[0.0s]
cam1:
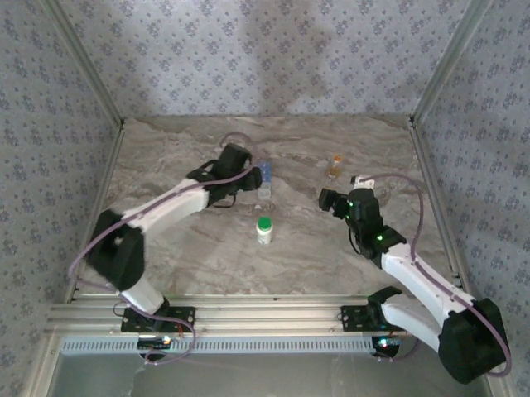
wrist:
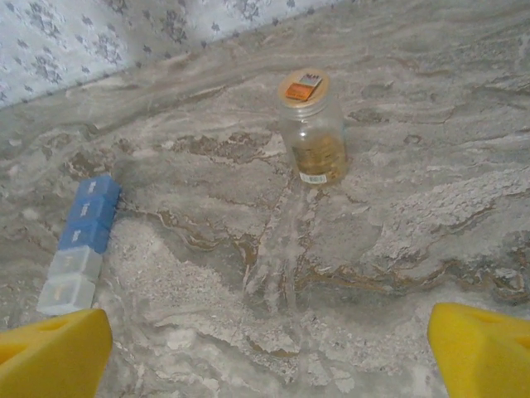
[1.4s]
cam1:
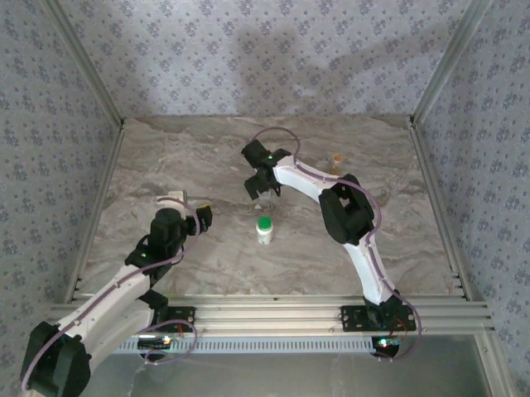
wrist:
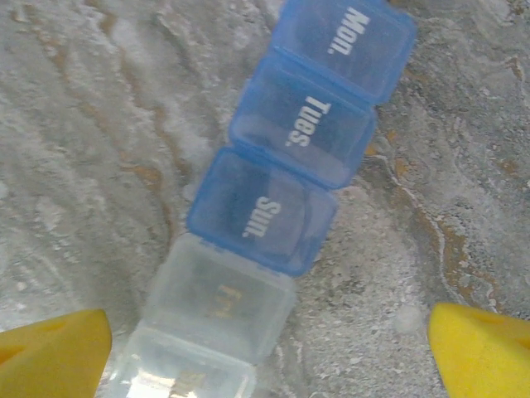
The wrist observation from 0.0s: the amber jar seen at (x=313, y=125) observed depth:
23.1cm
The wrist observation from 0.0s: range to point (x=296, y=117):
22.9cm
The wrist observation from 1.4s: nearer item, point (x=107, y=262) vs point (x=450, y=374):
point (x=450, y=374)
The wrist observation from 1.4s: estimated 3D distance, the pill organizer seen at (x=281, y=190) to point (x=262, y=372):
7.3cm
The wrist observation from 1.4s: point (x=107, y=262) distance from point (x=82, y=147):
3.9cm
